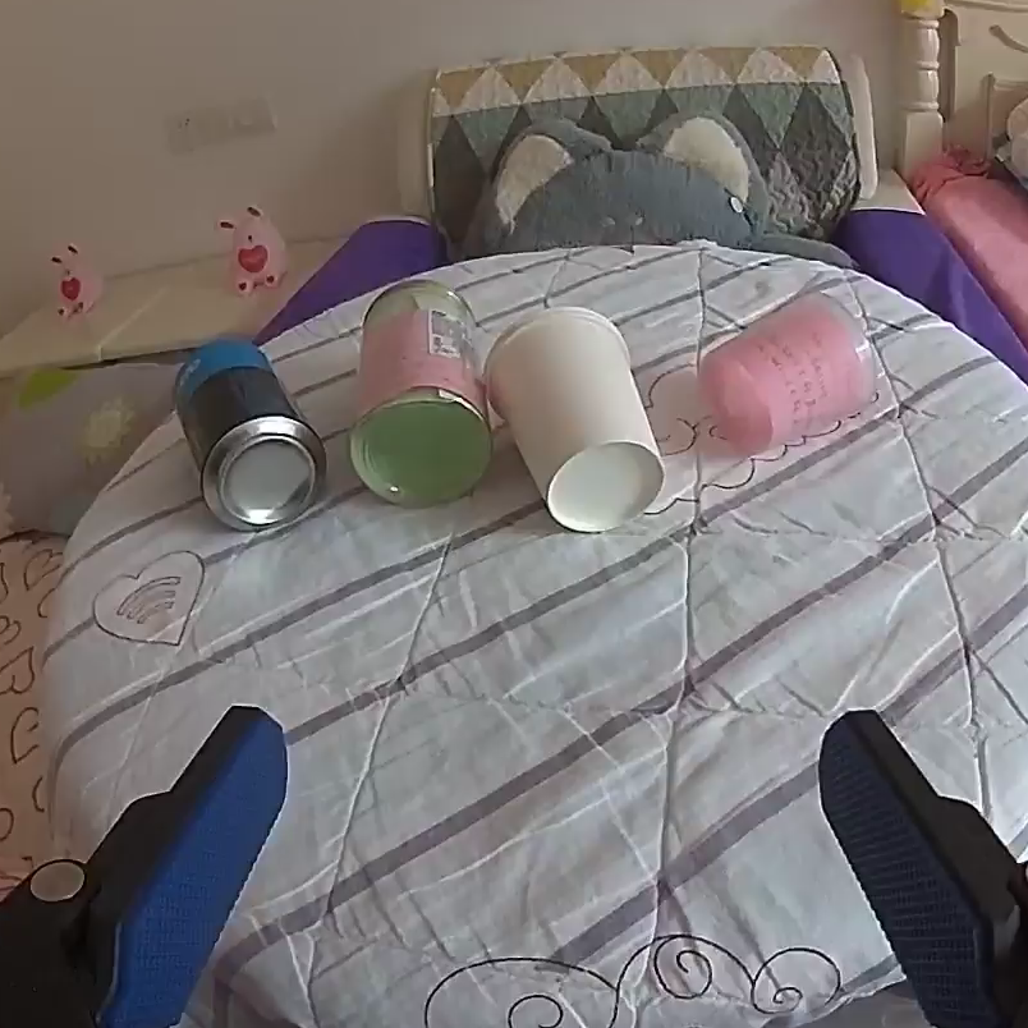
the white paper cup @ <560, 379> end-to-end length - 0.107 m.
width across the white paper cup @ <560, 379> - 0.059 m.
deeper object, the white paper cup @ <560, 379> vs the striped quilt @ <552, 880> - The white paper cup.
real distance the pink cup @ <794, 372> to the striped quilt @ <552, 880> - 0.245 m.
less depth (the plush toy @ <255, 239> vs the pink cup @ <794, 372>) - The pink cup.
